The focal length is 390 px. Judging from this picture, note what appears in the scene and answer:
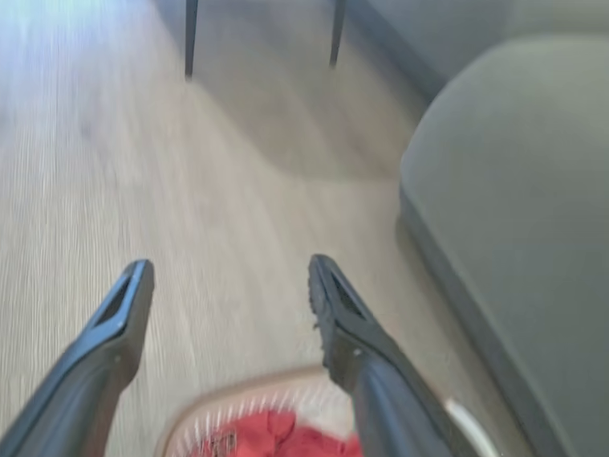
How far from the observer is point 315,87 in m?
0.969

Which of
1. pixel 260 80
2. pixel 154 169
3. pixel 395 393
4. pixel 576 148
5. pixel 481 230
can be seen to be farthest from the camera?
pixel 260 80

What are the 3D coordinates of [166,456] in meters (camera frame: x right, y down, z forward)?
(-0.123, 0.205, 0.339)

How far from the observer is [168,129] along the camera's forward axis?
783 millimetres

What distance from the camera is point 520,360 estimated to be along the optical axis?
49.8cm

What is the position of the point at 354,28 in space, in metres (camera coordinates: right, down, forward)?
(0.145, -0.596, 1.179)

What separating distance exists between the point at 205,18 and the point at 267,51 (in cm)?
23.0

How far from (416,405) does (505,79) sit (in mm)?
525

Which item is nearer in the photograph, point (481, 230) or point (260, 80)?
point (481, 230)

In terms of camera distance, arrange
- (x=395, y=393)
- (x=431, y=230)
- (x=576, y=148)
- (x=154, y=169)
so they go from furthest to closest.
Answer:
(x=154, y=169) → (x=431, y=230) → (x=576, y=148) → (x=395, y=393)

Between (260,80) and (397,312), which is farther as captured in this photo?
(260,80)

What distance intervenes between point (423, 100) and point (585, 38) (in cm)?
46.7

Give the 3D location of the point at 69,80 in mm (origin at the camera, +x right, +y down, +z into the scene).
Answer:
(-534, -339, 811)

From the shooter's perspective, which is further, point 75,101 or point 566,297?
point 75,101

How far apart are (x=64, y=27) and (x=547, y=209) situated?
1126 millimetres

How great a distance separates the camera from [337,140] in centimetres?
86.6

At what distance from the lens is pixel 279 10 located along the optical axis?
3.821 ft

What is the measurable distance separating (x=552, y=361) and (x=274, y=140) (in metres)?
0.592

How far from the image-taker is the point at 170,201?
26.79 inches

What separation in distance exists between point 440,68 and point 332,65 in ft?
0.900

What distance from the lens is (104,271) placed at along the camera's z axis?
57.3cm

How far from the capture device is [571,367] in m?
0.447

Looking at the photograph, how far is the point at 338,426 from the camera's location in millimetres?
467
